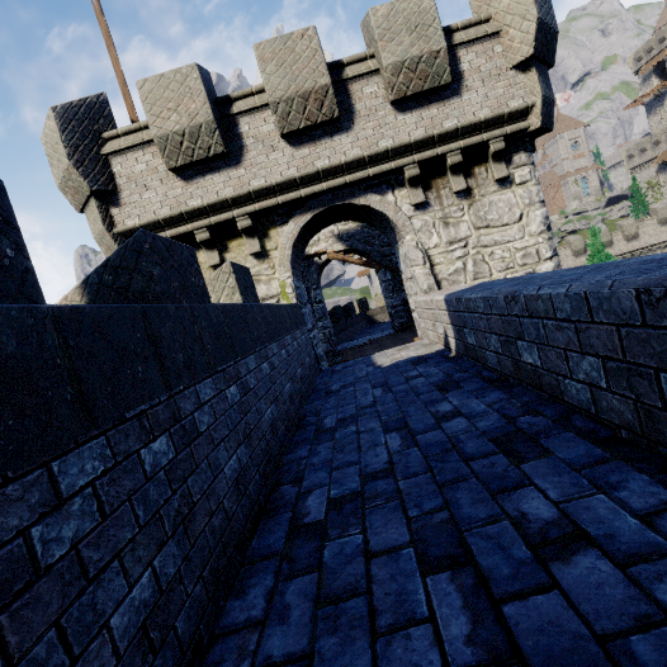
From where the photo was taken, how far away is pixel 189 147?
8811 mm

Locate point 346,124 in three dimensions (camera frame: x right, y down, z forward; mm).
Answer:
(310, -4621, 9002)

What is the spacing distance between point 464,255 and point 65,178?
920cm

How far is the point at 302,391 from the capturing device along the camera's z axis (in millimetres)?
6639

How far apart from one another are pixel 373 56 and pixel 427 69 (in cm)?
131

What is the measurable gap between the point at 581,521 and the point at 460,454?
119 cm

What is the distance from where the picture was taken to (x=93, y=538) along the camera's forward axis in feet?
4.96

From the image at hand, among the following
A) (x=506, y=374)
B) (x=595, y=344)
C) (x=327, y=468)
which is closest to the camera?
(x=595, y=344)

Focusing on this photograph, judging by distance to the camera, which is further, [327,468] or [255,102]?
[255,102]

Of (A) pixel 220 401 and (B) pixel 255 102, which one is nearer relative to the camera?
(A) pixel 220 401

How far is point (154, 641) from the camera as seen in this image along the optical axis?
5.43 feet

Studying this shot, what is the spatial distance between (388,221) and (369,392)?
531cm

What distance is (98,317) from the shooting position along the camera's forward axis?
193 centimetres

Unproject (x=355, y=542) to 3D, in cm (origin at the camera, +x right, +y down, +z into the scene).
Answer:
(13, 123, 238)

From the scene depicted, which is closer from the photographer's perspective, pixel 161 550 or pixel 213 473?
pixel 161 550

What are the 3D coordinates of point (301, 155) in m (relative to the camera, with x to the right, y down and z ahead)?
(-0.70, -3.97, 9.09)

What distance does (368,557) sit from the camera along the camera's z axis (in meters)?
2.25

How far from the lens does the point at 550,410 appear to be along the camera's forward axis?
3356mm

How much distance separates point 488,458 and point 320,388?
4832mm

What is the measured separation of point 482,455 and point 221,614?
1982 millimetres

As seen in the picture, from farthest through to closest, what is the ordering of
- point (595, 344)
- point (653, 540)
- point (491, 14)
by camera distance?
point (491, 14), point (595, 344), point (653, 540)

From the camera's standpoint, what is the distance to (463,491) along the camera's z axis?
2.55m

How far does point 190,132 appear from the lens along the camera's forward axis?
8.69 meters
